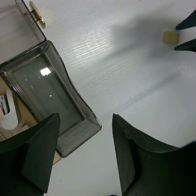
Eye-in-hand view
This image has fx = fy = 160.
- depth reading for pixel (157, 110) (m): 0.379
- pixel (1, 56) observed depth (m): 0.253
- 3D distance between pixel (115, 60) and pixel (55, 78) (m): 0.125
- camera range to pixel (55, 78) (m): 0.287
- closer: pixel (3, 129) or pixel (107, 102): pixel (3, 129)
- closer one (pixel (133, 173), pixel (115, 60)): pixel (133, 173)
